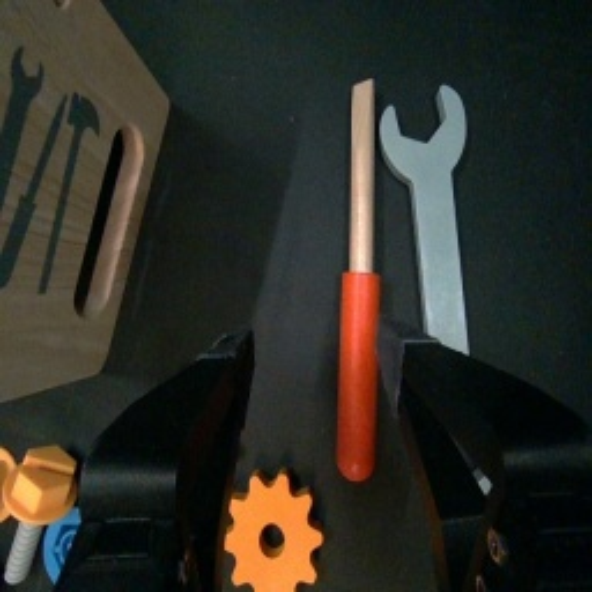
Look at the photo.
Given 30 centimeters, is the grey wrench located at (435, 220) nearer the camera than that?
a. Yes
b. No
a.
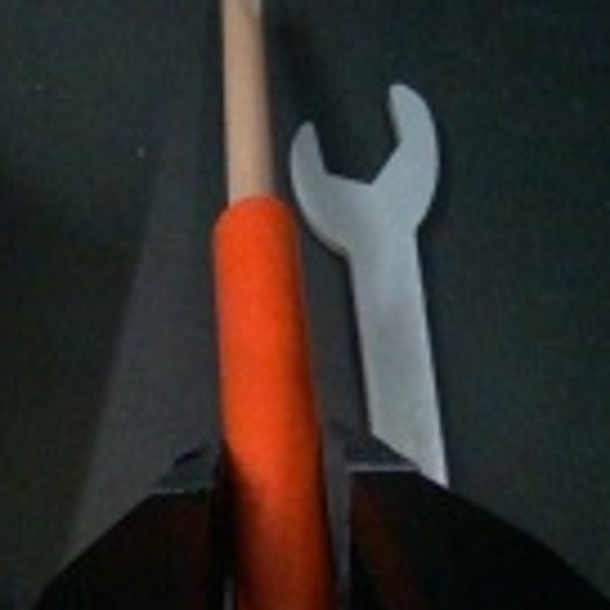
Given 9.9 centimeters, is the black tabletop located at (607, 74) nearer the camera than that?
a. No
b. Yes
a.
